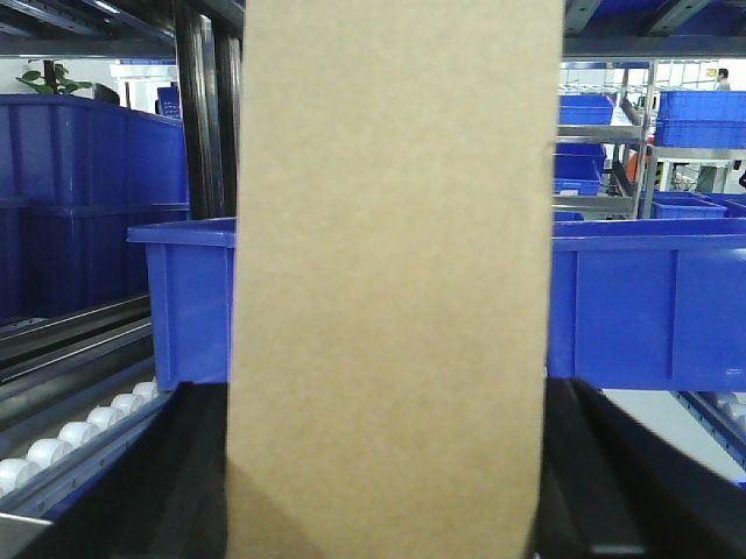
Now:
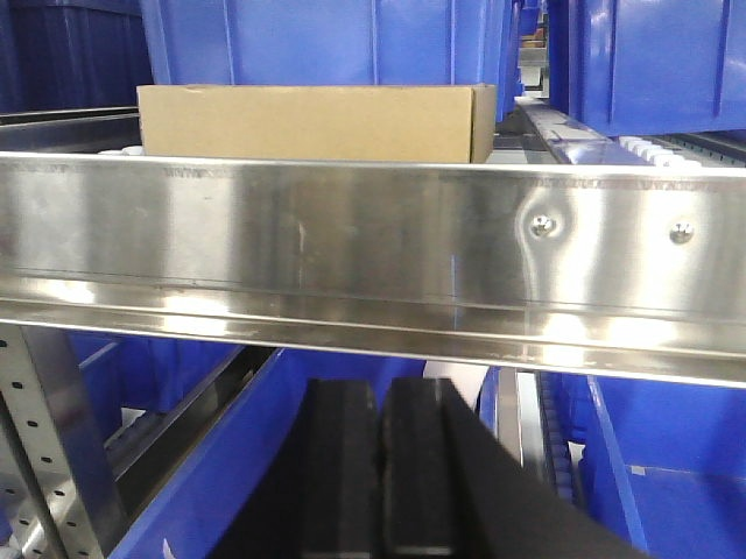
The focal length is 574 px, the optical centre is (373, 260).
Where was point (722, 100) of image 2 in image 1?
[673, 364]
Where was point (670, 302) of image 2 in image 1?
out of view
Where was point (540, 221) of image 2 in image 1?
out of view
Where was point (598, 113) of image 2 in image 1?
[562, 364]
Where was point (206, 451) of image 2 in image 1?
out of view
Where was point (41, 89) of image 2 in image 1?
[38, 288]
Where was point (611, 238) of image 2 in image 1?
out of view
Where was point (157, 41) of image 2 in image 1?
[159, 297]
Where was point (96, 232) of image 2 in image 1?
out of view
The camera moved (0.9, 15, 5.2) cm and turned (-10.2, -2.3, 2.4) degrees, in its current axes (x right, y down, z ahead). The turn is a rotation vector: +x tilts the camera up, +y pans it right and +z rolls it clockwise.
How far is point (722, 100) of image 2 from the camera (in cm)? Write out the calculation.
Match in image 1: (673, 364)
Lens distortion: small
With the camera's turn undone = (673, 364) rotated by (10.2, 2.3, -2.4) degrees = (700, 249)
Parallax in y = 249 − 100 = 149 px
Pixels from centre = 249 − 260 = -11 px
Depth = (focal length × move down − pixels from centre × move ahead) / parallax = (574 × 15 − (-11) × 5.2) / 149 = (8610 − (-57.2)) / 149 = 8667.2 / 149 = 58.2 cm
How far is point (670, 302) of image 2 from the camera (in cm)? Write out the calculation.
Match in image 1: out of view, so can't triangulate
Depth by eye ≈ 26.2 cm
